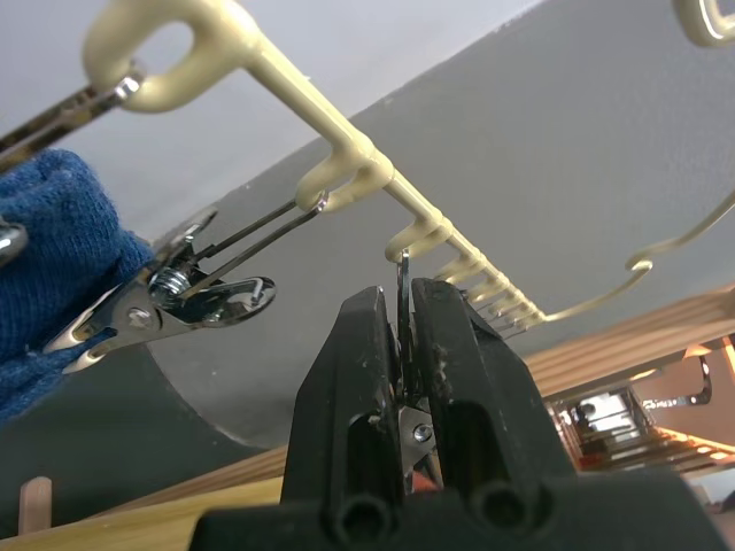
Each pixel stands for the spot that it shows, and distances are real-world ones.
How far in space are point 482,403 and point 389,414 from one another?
0.01m

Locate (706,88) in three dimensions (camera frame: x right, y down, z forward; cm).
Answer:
(37.0, -20.3, 48.7)

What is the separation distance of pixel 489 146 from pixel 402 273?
1.654ft

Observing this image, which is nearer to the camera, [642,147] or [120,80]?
[120,80]

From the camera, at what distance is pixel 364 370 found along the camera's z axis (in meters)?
0.07

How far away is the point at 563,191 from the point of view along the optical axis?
0.56m

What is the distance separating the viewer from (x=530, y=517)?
0.160ft

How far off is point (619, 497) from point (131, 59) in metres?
0.09

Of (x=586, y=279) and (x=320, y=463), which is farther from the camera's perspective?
(x=586, y=279)

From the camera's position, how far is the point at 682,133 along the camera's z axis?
50.6 cm

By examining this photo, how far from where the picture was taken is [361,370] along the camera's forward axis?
7.2cm

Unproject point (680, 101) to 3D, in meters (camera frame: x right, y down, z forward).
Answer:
(0.348, -0.193, 0.497)

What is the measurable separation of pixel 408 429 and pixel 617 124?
554 millimetres

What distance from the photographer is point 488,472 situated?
6.0 centimetres

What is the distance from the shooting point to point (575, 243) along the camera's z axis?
0.56 metres

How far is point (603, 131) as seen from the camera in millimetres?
530

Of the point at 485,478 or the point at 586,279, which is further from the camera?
the point at 586,279
